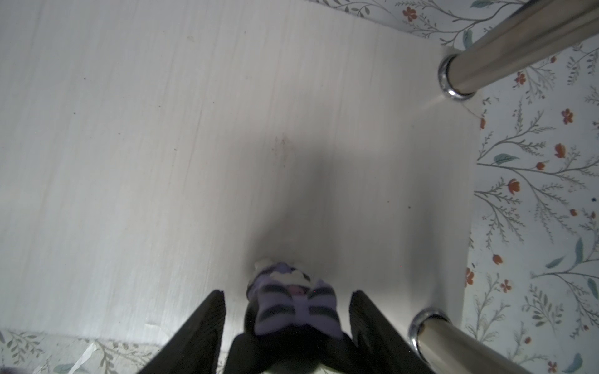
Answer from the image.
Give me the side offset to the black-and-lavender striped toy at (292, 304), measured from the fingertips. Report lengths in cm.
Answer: right by 0.2
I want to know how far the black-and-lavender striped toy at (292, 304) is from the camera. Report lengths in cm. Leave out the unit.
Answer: 7.2
